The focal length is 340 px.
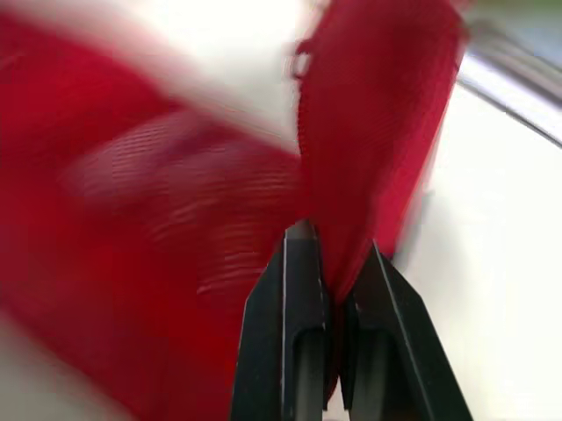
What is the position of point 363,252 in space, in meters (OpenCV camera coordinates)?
(0.015, 0.008, 0.065)

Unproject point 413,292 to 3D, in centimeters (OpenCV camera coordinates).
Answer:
(2.5, 1.6, 6.4)

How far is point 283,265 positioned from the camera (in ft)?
0.22

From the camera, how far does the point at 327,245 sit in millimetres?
70

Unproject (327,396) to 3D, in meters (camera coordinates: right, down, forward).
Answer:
(0.009, 0.036, 0.066)

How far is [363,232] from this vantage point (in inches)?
2.57

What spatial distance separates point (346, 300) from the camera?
2.48 inches

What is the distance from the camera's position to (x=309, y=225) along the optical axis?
0.08 meters

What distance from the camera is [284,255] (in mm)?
69

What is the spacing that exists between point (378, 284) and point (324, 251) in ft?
0.04

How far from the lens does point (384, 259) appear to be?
0.07 metres

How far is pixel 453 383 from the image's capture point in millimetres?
54

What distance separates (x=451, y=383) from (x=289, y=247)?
1.45 inches

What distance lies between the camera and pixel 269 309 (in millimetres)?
60
